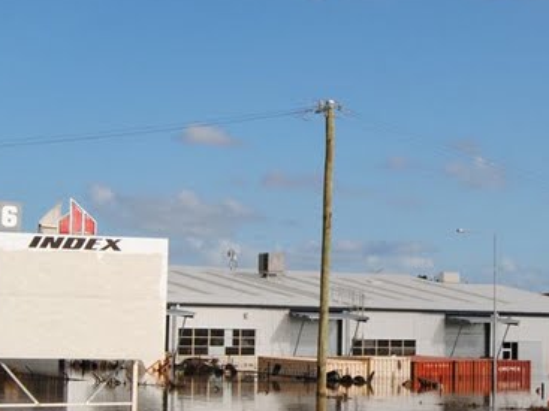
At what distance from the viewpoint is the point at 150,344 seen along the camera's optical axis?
1546 inches

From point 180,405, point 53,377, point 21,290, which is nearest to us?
point 21,290

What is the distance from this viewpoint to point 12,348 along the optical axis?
126 feet

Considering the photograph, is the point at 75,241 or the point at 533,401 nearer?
the point at 75,241

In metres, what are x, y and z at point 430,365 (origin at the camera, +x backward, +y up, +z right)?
(-75.73, -8.63, 8.35)

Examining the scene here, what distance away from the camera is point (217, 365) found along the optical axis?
76574mm

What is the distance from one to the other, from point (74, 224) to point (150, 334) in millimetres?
3728

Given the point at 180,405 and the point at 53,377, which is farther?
the point at 53,377

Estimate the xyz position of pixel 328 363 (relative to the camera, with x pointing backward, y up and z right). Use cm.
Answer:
(-7216, -809, 274)

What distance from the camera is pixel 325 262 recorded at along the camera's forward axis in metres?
48.1

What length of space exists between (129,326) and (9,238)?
3.95 metres

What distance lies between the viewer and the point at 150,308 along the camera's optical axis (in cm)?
3910

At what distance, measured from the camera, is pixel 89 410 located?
5000 centimetres

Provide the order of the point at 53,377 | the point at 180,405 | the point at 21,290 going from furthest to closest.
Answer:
the point at 53,377 → the point at 180,405 → the point at 21,290

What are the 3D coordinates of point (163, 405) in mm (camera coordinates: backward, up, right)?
(-53476, -7492, -4094)

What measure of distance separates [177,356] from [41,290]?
4026cm

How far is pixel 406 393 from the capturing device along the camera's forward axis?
219 ft

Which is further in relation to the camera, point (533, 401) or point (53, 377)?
point (53, 377)

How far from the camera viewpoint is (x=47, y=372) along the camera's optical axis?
249 feet

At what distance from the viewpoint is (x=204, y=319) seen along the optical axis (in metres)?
80.3

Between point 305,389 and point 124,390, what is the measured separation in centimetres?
921

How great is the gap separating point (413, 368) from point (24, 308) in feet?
131

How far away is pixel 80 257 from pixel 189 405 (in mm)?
16001
